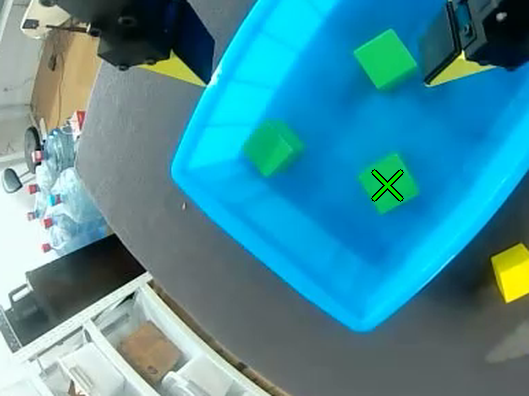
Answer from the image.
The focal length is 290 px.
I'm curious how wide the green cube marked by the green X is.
1.1 inches
